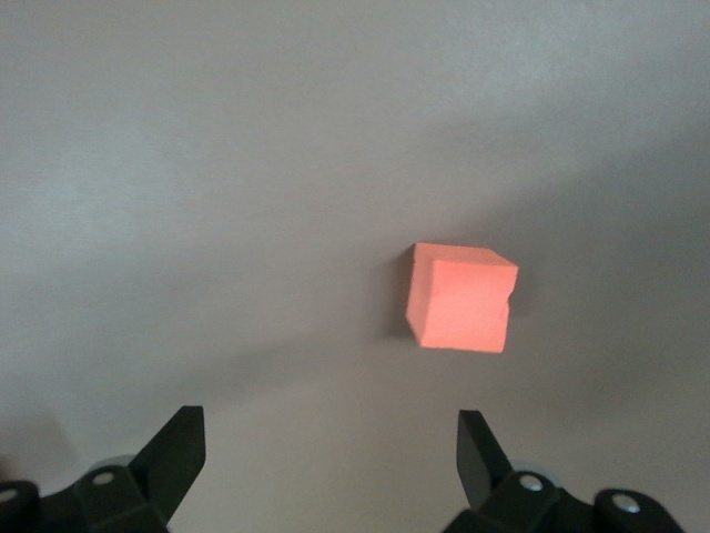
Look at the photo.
### What's the left-right, up-down, front-back correction to get the jaws on the orange block?
7.9 cm to the right / 4.2 cm up / 12.6 cm forward

